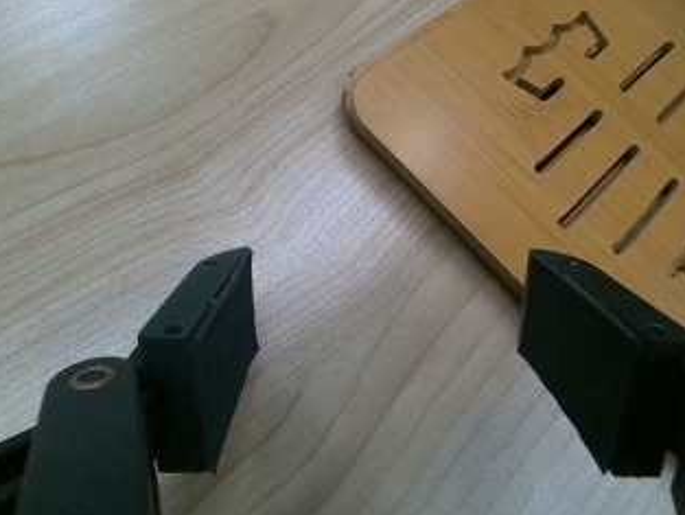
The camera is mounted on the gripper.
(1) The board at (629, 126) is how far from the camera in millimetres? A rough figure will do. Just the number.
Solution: 148
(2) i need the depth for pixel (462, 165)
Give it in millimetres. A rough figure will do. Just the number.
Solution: 133
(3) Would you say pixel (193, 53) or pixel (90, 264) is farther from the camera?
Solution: pixel (193, 53)
